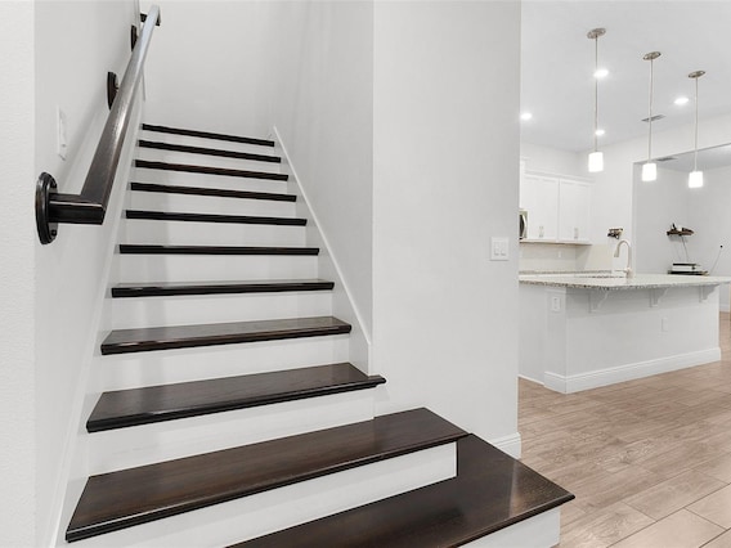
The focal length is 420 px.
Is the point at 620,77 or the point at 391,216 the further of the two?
the point at 620,77

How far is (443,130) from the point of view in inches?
79.8

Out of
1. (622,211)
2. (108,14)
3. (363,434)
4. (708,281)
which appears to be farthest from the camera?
(622,211)

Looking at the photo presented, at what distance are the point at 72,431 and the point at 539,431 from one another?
103 inches

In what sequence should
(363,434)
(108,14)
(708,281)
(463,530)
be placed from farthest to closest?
(708,281), (108,14), (363,434), (463,530)

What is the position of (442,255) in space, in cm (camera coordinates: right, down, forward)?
(37, -9, 204)

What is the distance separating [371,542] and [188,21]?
5.24 m

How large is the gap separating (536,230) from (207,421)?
20.5 feet

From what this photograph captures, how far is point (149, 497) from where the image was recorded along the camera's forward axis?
48.3 inches

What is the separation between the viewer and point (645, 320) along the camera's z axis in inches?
160

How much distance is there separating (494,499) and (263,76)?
4.79 m

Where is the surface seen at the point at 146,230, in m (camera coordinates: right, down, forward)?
(-1.23, -0.24, 2.37)

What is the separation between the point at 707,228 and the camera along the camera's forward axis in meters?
8.23

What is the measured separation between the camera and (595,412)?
123 inches

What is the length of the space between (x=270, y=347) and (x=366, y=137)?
1051 mm

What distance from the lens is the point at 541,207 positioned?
6731mm

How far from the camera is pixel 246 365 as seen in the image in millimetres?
1806

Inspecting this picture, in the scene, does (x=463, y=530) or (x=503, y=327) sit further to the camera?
(x=503, y=327)

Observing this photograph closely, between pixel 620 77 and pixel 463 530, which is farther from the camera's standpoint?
pixel 620 77

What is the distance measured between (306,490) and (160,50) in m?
4.81

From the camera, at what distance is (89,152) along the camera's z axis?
145cm

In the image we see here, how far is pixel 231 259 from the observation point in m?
2.33

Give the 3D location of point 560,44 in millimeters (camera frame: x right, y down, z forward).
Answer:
(1934, -2277, 4146)
